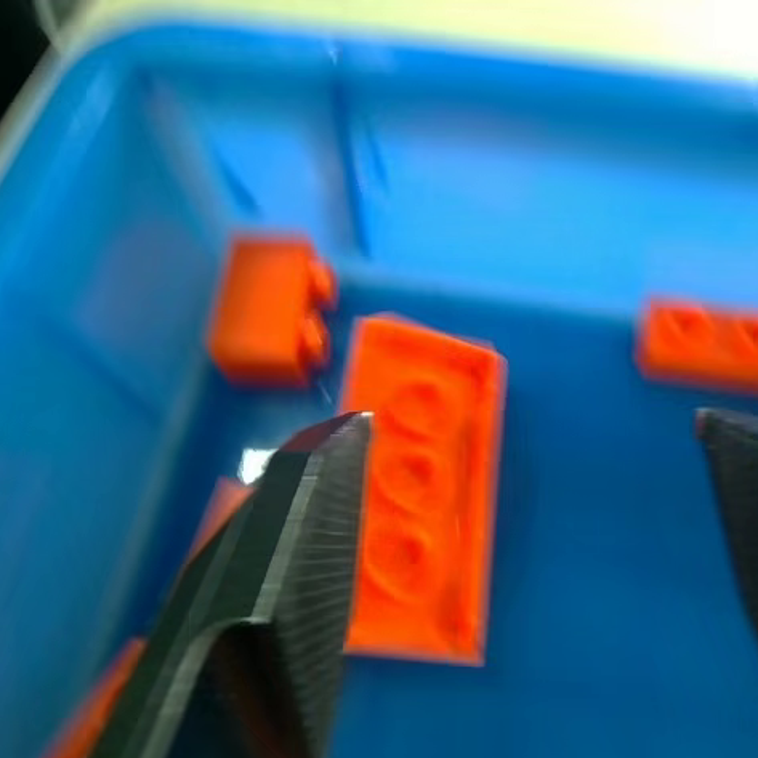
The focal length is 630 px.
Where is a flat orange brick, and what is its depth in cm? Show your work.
Position in the image: (414, 495)
Edge pixels: (402, 657), (428, 329)
Size in pixels = √((428 − 402)² + (657 − 329)²) = 329 px
Physical size ≈ 7.1 cm
Depth = focal length × physical size / size in pixels = 630 × 7.1 / 329 = 13.6 cm
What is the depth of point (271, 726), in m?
0.066
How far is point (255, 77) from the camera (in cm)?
12.1
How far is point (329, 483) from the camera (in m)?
0.078
